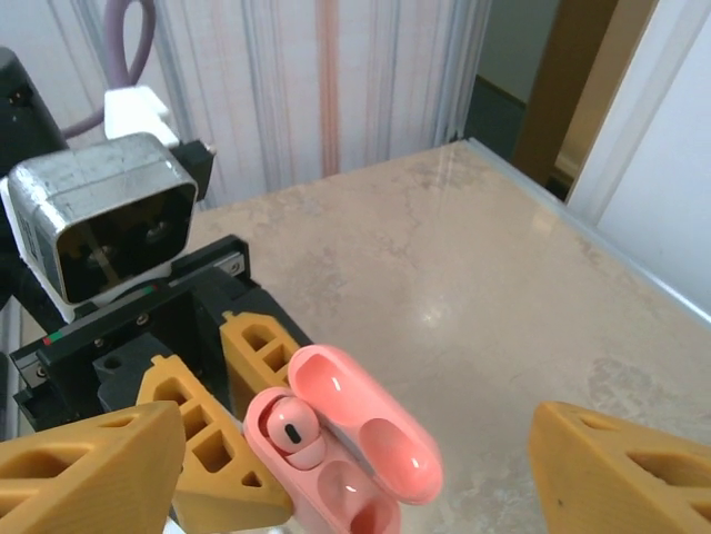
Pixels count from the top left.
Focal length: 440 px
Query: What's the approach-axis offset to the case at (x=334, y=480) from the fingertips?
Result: Looks like 2.2 cm.
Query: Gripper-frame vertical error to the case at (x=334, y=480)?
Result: The gripper should go 4.8 cm down.
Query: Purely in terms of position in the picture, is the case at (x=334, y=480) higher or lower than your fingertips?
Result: The case at (x=334, y=480) is lower in the picture.
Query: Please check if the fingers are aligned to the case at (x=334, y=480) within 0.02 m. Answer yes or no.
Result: no
